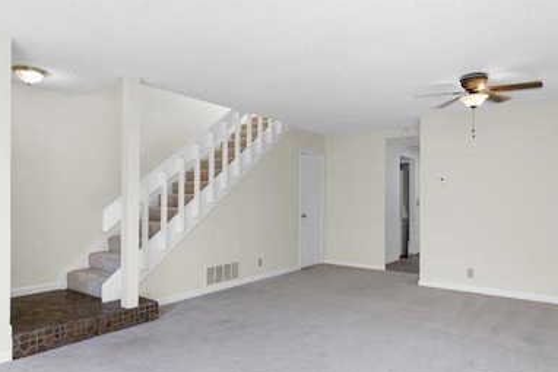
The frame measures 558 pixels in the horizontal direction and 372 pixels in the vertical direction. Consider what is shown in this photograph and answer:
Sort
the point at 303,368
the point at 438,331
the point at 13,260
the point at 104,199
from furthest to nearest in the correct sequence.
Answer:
the point at 104,199, the point at 13,260, the point at 438,331, the point at 303,368

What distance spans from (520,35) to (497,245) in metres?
3.12

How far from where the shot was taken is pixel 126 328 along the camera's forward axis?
383 centimetres

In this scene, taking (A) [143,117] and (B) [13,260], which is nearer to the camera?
(B) [13,260]

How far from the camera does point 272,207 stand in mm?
6374

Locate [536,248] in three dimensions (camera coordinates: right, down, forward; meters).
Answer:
(3.23, 0.79, 4.88)

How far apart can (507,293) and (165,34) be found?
497 centimetres

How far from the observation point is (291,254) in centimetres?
677

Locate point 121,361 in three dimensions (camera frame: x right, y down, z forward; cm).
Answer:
(-121, 136, 306)

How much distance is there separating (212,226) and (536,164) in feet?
13.8

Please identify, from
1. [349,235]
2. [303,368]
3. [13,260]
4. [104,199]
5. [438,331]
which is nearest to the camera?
[303,368]

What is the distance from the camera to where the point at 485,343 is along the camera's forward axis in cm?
338

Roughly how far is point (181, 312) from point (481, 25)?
384cm

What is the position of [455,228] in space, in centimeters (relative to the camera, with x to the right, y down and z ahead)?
(247, 60, 551)

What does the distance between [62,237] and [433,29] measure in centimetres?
460

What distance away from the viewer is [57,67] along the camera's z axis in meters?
3.87

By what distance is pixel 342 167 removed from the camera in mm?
7370

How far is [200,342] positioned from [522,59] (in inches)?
146

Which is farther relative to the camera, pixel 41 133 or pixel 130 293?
pixel 41 133

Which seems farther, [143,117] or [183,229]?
[143,117]

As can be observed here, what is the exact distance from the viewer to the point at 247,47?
3.25 metres

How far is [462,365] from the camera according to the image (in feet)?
9.61

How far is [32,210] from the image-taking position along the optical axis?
465cm
